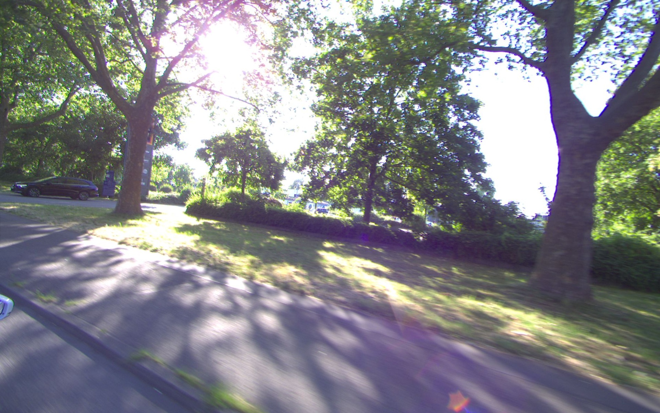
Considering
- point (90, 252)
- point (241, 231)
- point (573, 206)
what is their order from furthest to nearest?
point (241, 231)
point (90, 252)
point (573, 206)

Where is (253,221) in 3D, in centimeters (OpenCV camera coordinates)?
(-468, 32, 2047)

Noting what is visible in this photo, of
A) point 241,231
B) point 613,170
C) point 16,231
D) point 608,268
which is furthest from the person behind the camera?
point 613,170

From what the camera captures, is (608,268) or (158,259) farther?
(608,268)

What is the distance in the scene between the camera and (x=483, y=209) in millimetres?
16700

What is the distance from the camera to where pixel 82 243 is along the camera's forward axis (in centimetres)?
862

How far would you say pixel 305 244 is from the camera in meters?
13.9

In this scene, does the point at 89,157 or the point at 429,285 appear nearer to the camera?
the point at 429,285

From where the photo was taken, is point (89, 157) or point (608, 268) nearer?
point (608, 268)

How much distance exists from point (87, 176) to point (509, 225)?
132 ft

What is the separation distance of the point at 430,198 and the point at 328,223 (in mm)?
5344

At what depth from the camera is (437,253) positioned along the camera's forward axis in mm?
14492

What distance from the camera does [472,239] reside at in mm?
13960

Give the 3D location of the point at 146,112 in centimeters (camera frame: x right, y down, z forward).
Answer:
(-837, -447, 1531)

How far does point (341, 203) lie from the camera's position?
2035 centimetres

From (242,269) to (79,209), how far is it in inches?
622

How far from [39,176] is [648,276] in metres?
59.5

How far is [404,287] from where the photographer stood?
24.2ft

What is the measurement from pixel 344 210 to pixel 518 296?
13.8 metres

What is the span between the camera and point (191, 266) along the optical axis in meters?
7.19

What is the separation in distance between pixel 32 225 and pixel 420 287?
12137 millimetres

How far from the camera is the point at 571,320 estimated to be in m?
5.94

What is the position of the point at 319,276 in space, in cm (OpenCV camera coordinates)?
(-27, 127, 738)
